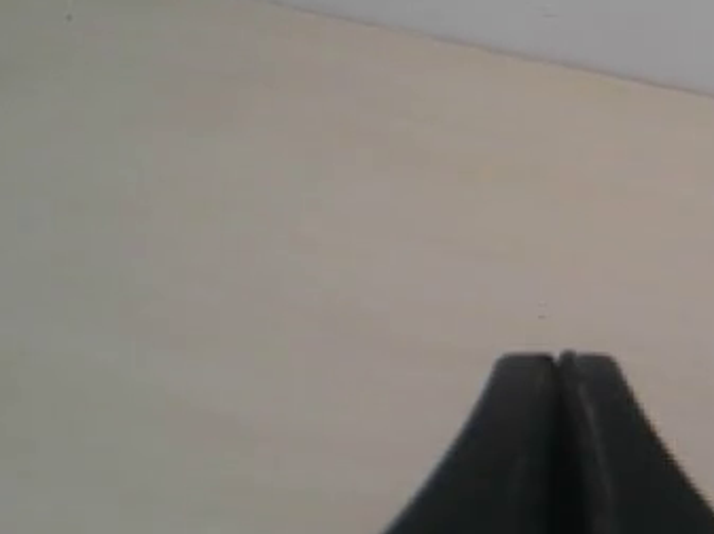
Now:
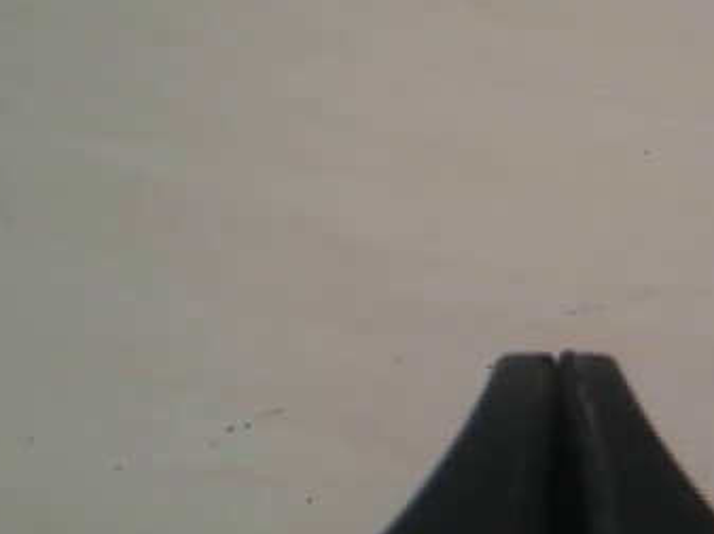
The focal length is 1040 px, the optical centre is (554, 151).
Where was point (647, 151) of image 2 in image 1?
[543, 314]
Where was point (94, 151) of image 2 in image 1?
out of view
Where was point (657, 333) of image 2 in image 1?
hidden
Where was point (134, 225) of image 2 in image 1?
[26, 414]
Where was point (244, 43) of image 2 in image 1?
[149, 201]
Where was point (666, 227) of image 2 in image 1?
hidden
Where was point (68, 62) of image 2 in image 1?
out of view
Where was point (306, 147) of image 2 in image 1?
[205, 319]
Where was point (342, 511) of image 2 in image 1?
out of view
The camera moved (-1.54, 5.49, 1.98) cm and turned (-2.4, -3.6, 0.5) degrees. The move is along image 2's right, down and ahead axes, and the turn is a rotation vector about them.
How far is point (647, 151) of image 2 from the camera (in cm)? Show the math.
Match in image 1: (543, 314)
Lens distortion: small
Without the rotation = (543, 314) rotated by (2.4, 3.6, -0.5) degrees = (610, 270)
Shift in y = 270 − 151 = 119 px
Pixels from centre = 270 − 151 = 119 px
Depth = (focal length × move down − pixels from centre × move ahead) ÷ shift = (1040 × 5.49 − 119 × 1.98) ÷ 119 = (5709.6 − 235.62) ÷ 119 = 5473.98 ÷ 119 = 46.0 cm
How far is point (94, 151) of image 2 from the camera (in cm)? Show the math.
Match in image 1: out of view, so can't triangulate
Estimated depth ≈ 41.5 cm
